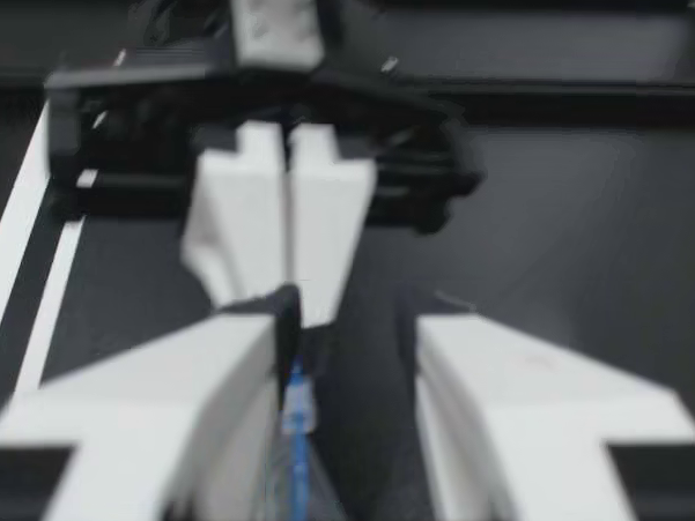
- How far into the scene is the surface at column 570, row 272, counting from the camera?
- ~43.7 cm
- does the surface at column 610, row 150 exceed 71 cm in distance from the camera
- No
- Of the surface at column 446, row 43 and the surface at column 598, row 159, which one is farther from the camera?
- The surface at column 446, row 43
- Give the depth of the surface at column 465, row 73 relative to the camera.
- ~57.5 cm
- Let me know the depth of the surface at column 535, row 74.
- ~58.0 cm
